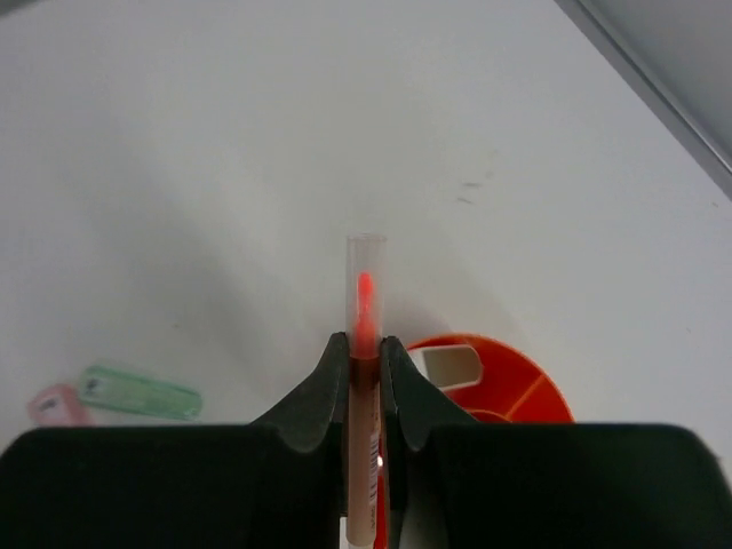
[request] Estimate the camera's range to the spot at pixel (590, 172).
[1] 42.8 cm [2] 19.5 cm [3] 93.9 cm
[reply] [1]
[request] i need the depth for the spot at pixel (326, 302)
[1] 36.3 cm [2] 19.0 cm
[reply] [1]
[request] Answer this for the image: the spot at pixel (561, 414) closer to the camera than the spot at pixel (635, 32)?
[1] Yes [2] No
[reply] [1]
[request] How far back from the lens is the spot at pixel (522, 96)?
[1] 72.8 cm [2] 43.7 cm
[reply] [2]
